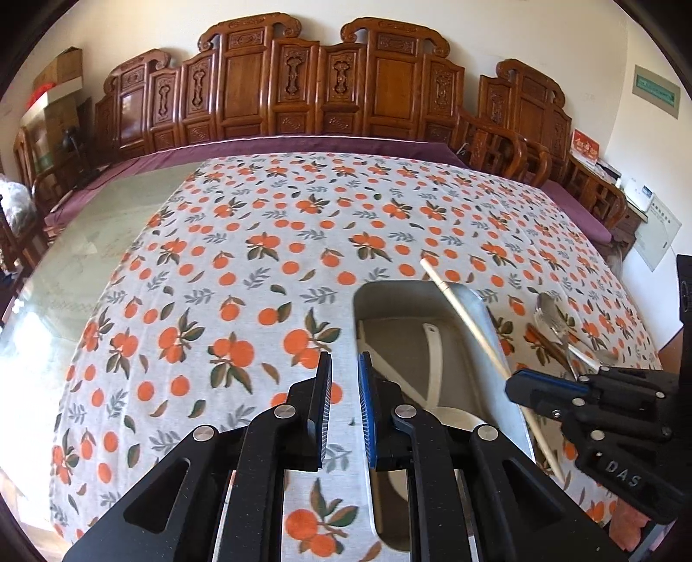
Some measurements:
Q1. Tell me the distance from the camera to point x=214, y=105. Answer in cm. Roughly is fine. Answer in a sentence.
A1. Point x=214, y=105 sits 95 centimeters from the camera.

Q2. What distance is point x=168, y=150 from the camera at (cm)? Roughly is fine. Answer in a sentence.
A2. Point x=168, y=150 lies at roughly 99 centimeters from the camera.

Q3. For this image, determine the depth of point x=368, y=111. Answer in cm. Roughly is fine. Answer in a sentence.
A3. The distance between the lens and point x=368, y=111 is 103 centimeters.

Q4. Depth-wise, which is further back, point x=213, y=120 or point x=191, y=287? Answer in a sentence.
A4. Comparing point x=213, y=120 with point x=191, y=287, the object at greater depth is point x=213, y=120.

Q5. Depth reading at point x=554, y=365 (cm)? Roughly is fine. Answer in a sentence.
A5. Seen from the camera, point x=554, y=365 lies at a depth of 24 centimeters.

Q6. Is the camera more than 100 centimeters away from point x=475, y=195?
A6. No

Q7. Length of the straight line joining point x=554, y=365 and point x=168, y=150 (cm)? Roughly is fine. Answer in a sentence.
A7. The vector from point x=554, y=365 to point x=168, y=150 has a length of 161 centimeters.

